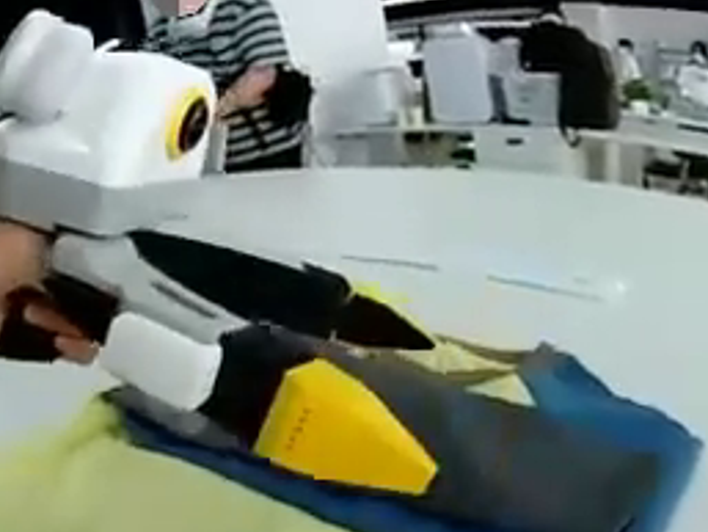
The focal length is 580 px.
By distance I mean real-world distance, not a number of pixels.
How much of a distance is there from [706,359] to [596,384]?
10.9 centimetres

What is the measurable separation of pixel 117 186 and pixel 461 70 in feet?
8.540

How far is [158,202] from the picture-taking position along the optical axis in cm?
20.8

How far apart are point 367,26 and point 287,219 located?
2980 mm

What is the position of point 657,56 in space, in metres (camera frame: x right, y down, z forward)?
(3.017, -2.287, 5.050)

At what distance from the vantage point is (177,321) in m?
0.140

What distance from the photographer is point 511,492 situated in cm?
23.8

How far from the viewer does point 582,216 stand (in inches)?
29.86

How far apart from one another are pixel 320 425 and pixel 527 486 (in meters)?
0.152

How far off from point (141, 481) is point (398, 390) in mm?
153

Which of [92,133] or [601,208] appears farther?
[601,208]

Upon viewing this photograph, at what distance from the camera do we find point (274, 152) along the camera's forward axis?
5.619ft

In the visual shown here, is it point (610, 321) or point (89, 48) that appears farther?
point (610, 321)

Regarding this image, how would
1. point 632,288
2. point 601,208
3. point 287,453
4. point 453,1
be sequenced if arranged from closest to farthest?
point 287,453 < point 632,288 < point 601,208 < point 453,1

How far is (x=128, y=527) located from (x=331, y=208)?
712 millimetres

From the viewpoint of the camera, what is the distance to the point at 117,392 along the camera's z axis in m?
0.346

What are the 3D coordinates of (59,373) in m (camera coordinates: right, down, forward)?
(-0.244, 0.081, 0.438)

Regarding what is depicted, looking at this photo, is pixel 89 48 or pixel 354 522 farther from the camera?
pixel 354 522

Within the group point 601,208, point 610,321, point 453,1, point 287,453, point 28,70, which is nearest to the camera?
point 287,453

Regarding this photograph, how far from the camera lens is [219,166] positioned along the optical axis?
1682mm

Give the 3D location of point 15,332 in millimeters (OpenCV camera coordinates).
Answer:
(-131, 20, 200)

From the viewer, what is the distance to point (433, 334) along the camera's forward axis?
16.47 inches

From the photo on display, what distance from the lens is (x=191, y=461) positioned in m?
0.285
